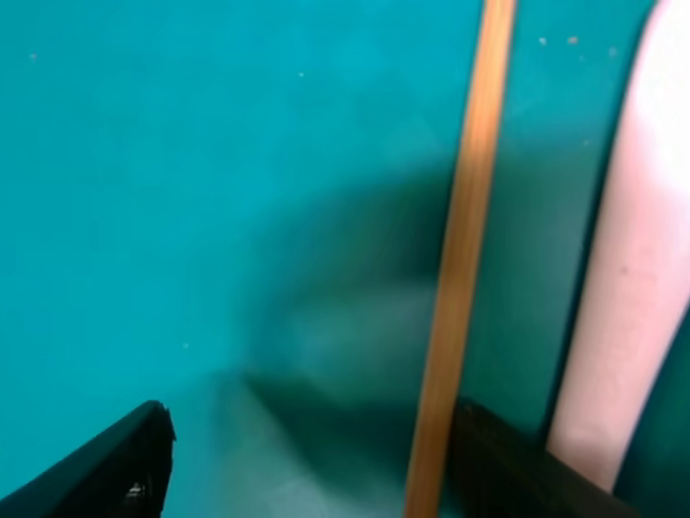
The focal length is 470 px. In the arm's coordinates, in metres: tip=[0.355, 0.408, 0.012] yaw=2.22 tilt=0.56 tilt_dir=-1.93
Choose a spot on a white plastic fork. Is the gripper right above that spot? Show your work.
White plastic fork: at (674, 216)
Going straight down, the gripper lands at: (334, 405)
Error right in the picture ~ 0.067 m
Error up in the picture ~ 0.042 m
Picture right, in the arm's axes = (cos(yaw), sin(yaw)) = (cos(2.22), sin(2.22)) = (-0.605, 0.797)
Picture up, in the arm's axes = (-sin(yaw), cos(yaw)) = (-0.797, -0.605)
Move = error right * picture right + error up * picture up = 0.067 * (-0.605, 0.797) + 0.042 * (-0.797, -0.605) = (-0.074, 0.028) m
Goal = tip + move = (0.355, 0.408) + (-0.074, 0.028) = (0.281, 0.436) m
Distance to move = sqrt((-0.074)**2 + 0.028**2) = 0.079 m
Lined up (within 0.02 m)? 0.079 >= 0.02, so no
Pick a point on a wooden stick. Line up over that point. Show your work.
Wooden stick: at (466, 246)
Going straight down, the gripper lands at: (334, 405)
Error right in the picture ~ 0.031 m
Error up in the picture ~ 0.037 m
Picture right, in the arm's axes = (cos(yaw), sin(yaw)) = (cos(2.22), sin(2.22)) = (-0.605, 0.797)
Picture up, in the arm's axes = (-sin(yaw), cos(yaw)) = (-0.797, -0.605)
Move = error right * picture right + error up * picture up = 0.031 * (-0.605, 0.797) + 0.037 * (-0.797, -0.605) = (-0.048, 0.002) m
Goal = tip + move = (0.355, 0.408) + (-0.048, 0.002) = (0.307, 0.410) m
Distance to move = sqrt((-0.048)**2 + 0.002**2) = 0.048 m
Already lined up (within 0.02 m)? 0.048 >= 0.02, so no
